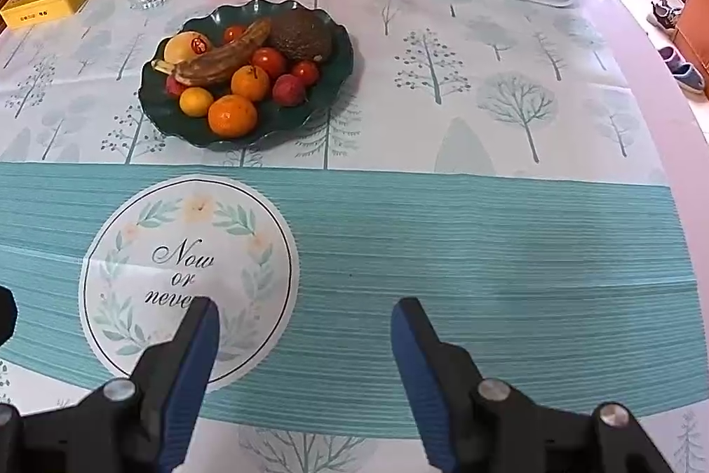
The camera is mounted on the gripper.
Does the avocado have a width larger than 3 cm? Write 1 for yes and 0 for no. 1
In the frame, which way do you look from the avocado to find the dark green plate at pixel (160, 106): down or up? down
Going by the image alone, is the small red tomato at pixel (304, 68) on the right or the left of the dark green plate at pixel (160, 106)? right
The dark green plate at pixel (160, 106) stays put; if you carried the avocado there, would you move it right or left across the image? left
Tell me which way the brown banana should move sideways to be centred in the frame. right
